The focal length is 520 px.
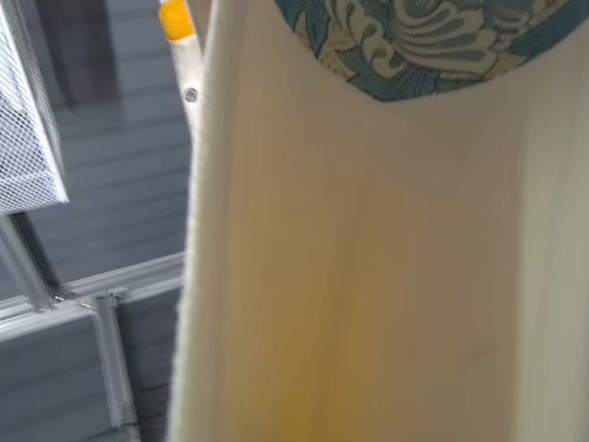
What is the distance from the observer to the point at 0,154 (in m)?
0.532

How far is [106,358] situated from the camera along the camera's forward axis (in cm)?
94.2

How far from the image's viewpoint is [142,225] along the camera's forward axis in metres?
0.888

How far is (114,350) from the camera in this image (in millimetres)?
948

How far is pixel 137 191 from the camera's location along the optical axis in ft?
2.664

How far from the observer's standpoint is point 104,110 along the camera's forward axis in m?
0.669

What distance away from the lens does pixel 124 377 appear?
0.928 metres

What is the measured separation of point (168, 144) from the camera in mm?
755
